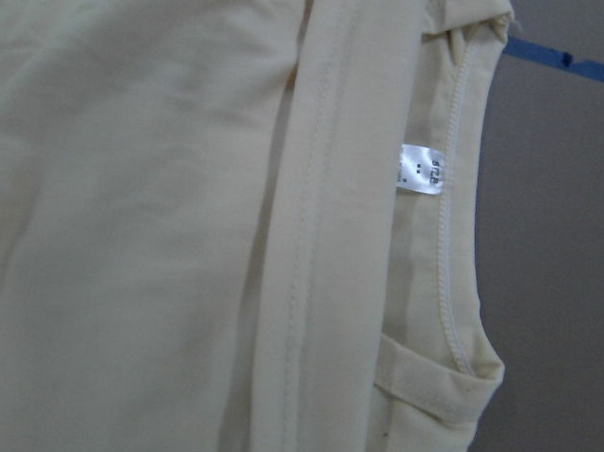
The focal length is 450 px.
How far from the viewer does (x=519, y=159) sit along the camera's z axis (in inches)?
7.95

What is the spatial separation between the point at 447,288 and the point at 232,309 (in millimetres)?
86

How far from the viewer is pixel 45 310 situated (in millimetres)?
150

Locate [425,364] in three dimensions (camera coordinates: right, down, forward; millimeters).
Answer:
(47, 53, 171)

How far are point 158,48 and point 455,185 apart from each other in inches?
5.31

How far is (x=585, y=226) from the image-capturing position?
0.656ft

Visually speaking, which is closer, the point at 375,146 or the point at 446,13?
the point at 375,146

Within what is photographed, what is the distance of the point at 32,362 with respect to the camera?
14.6 centimetres

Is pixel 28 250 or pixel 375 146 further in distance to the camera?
pixel 375 146

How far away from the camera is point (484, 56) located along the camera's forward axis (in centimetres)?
20.7

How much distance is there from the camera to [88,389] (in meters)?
0.150

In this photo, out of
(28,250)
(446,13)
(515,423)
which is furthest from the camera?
(446,13)

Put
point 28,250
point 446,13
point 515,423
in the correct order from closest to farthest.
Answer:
point 28,250 < point 515,423 < point 446,13

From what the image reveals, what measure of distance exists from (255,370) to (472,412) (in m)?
0.083

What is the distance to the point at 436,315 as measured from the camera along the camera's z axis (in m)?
0.177

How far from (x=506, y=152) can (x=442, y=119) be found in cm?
3.4

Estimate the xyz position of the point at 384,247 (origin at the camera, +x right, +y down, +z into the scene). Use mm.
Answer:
(33, 8, 176)

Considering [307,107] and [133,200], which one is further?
[307,107]

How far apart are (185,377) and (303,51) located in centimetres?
13.7

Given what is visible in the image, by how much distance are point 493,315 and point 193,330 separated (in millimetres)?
121

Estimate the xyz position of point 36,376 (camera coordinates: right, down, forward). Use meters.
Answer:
(-0.086, 0.049, 0.145)

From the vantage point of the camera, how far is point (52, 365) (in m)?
0.147

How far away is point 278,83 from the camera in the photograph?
0.604 feet
